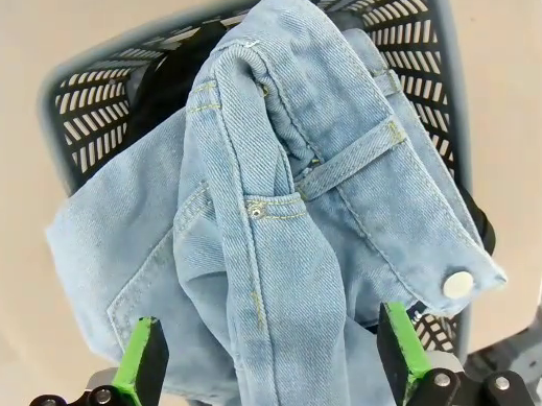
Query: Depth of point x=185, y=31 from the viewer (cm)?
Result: It's about 18.9 centimeters away.
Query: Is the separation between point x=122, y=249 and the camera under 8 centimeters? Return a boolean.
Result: False
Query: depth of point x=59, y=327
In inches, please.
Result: Estimated at 15.1 inches.
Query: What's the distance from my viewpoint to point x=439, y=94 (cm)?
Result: 20.0 centimeters from the camera.
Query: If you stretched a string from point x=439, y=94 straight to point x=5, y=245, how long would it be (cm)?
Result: Just about 42.2 centimeters.
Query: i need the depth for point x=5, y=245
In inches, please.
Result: Looks like 13.3 inches.
